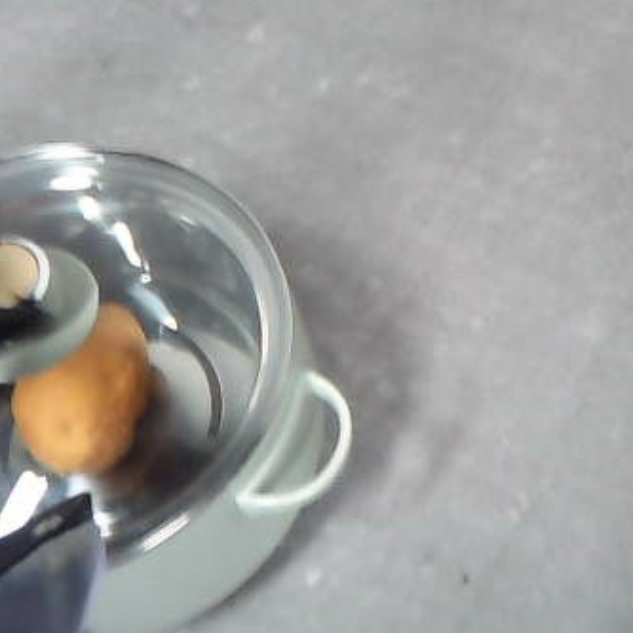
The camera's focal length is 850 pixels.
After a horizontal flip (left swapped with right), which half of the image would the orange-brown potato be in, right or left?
right
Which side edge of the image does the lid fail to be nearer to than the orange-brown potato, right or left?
left
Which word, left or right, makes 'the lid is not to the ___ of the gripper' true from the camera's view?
right
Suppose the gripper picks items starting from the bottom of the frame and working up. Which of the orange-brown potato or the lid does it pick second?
the lid
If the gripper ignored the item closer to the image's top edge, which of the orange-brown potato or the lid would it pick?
the orange-brown potato
